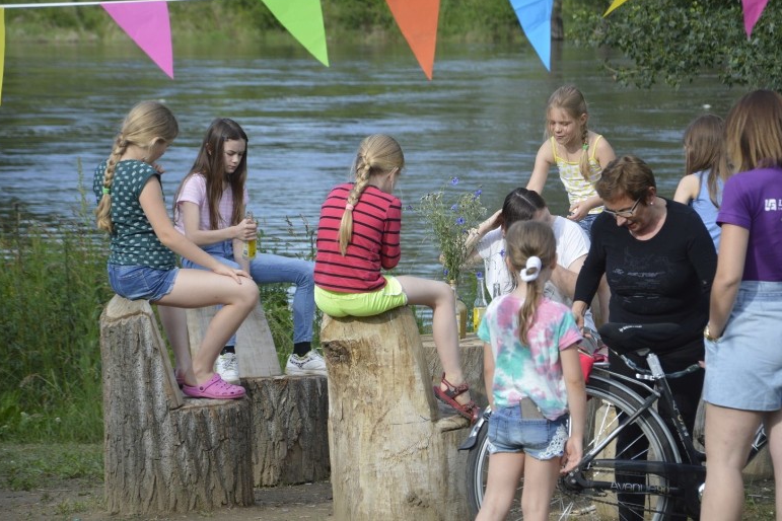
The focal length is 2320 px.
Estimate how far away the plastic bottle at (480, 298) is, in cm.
1131.4
